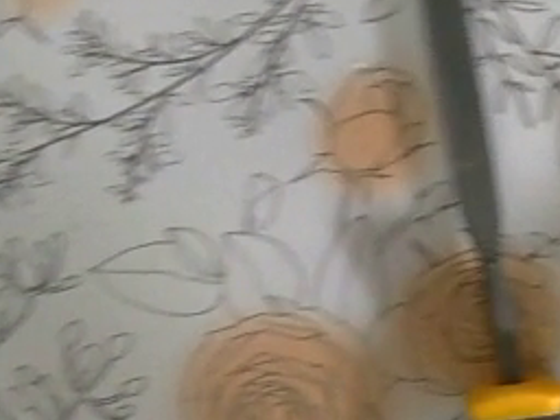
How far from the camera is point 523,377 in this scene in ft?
0.482

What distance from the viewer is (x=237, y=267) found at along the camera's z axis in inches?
6.22

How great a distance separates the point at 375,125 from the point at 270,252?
0.030m

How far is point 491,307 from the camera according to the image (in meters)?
0.146

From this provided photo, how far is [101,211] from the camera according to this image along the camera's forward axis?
163 mm

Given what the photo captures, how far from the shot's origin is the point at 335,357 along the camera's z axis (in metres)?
0.156

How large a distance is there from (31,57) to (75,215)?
30mm

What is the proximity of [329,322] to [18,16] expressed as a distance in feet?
0.266

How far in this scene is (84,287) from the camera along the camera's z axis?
0.166 m

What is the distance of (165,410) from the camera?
0.540 feet

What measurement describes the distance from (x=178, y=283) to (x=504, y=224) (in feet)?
0.199

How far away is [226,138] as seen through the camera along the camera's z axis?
0.156 metres

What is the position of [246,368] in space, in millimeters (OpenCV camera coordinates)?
(-6, 30, 160)

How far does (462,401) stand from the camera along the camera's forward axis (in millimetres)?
151

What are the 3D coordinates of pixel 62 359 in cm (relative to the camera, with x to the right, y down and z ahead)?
(-4.2, 2.9, 16.8)

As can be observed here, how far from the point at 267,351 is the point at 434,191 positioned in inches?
1.68

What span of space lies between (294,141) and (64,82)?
4.5 cm

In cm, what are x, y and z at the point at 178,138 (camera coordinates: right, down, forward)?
(-1.8, -1.3, 15.8)
